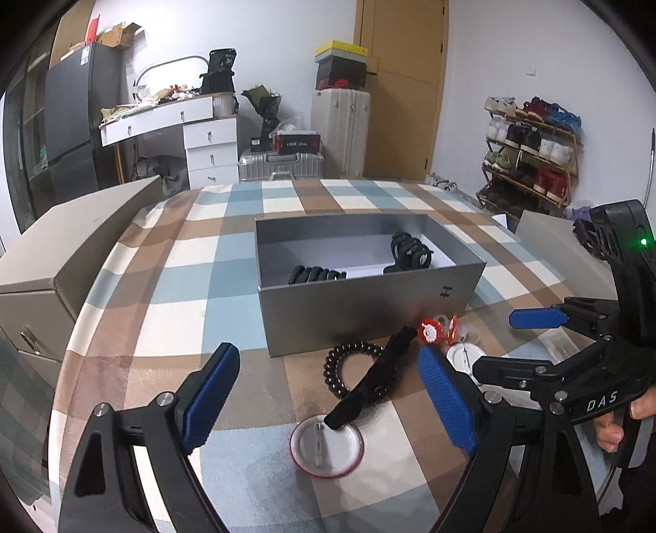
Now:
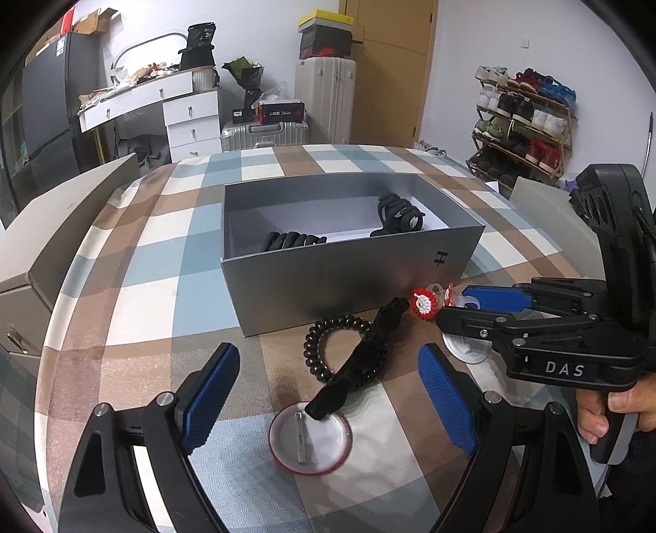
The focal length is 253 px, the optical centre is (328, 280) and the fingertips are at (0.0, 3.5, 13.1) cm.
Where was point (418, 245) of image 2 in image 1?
[426, 281]
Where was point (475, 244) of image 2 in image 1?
[478, 280]
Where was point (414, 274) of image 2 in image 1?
[422, 306]
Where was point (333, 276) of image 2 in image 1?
[351, 307]
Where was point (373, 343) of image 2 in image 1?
[385, 364]
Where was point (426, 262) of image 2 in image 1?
[432, 295]
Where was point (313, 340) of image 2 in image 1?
[332, 362]
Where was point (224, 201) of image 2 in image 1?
[256, 236]
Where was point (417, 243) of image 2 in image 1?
[425, 279]
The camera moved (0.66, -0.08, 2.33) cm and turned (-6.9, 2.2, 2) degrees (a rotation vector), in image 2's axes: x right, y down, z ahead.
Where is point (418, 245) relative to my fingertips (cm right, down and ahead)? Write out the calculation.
In image 1: (426, 281)
Lens distortion: small
With the camera's turn undone = (426, 281) rotated by (6.9, -2.2, -2) degrees = (415, 247)
Disparity in x = 415 - 418 = -3 px, too small to triangulate
Estimated depth: about 15.2 cm
Right of the camera: about 5.7 cm
Down from the camera: about -2.2 cm
From the fingertips = (right, down, depth) - fingertips = (5.7, -2.2, 15.2) - (0.0, 3.5, 13.1) = (5.7, -5.7, 2.1) cm
Between the fingers? no
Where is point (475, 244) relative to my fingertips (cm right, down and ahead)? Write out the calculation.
In image 1: (478, 280)
Lens distortion: too large to triangulate
Estimated depth: about 17.5 cm
Right of the camera: about 11.7 cm
Down from the camera: about -2.8 cm
From the fingertips = (right, down, depth) - fingertips = (11.7, -2.8, 17.5) - (0.0, 3.5, 13.1) = (11.7, -6.3, 4.4) cm
Between the fingers? no
